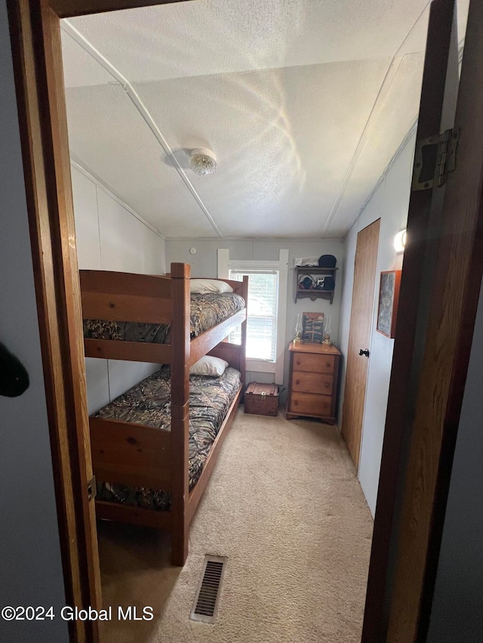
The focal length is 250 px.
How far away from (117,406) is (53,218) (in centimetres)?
193

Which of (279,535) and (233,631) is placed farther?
(279,535)

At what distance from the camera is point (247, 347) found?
353 centimetres

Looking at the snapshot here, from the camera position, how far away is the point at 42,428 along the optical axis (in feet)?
2.09

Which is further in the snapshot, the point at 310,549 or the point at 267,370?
the point at 267,370

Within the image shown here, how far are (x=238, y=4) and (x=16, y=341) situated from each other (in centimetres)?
124

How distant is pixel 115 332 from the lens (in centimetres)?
138

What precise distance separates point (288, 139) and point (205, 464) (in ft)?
7.01

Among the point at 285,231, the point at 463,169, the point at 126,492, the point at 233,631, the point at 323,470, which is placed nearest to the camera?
the point at 463,169

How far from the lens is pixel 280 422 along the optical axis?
3.02 metres

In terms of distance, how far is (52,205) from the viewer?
0.58 meters

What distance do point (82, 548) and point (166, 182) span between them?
2191mm

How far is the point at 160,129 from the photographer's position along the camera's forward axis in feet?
4.81

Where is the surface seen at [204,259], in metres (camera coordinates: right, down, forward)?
(-0.50, -0.83, 3.40)

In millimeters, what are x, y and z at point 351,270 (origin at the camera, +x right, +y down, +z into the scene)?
(1164, -536, 2691)

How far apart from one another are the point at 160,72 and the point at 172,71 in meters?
0.05

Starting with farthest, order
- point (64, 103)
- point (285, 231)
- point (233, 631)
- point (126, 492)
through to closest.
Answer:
point (285, 231) > point (126, 492) > point (233, 631) > point (64, 103)

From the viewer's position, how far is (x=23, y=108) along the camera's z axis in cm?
53

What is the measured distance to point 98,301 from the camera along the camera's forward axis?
4.25 feet

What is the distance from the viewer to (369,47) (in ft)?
3.12

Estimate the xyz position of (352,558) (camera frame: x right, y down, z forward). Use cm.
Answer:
(66, 141, 150)

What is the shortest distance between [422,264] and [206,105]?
1.36 meters

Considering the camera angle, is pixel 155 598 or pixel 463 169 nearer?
pixel 463 169
